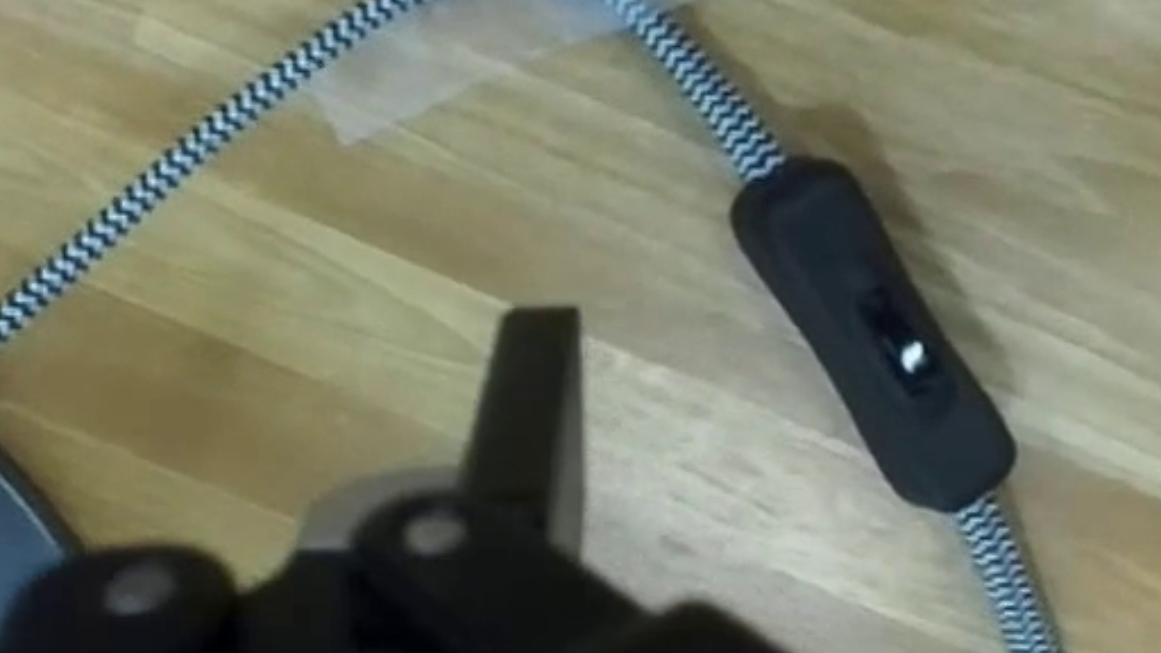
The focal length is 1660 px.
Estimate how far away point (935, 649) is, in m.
0.279
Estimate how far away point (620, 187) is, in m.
0.263
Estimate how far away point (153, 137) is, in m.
0.268
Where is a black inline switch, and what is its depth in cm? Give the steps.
Pixel: (806, 223)
Endpoints: (775, 174), (976, 499)
Size in the image = sqrt((976 - 775)^2 + (499 - 174)^2) = 382 px
Physical size: about 5.9 cm
Depth = focal length * physical size / size in the image = 1660 * 5.9 / 382 = 25.6 cm
